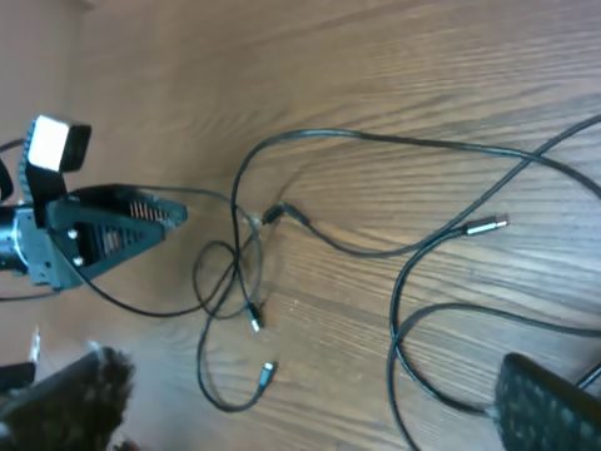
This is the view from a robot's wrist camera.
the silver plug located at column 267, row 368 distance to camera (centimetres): 43.8
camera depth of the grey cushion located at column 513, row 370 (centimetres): grey cushion not visible
